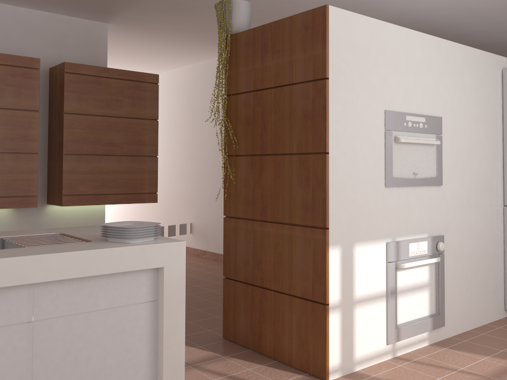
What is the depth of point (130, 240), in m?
2.276
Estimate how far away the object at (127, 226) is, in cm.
228.7
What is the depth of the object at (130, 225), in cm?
228.8
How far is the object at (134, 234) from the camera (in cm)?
228.7
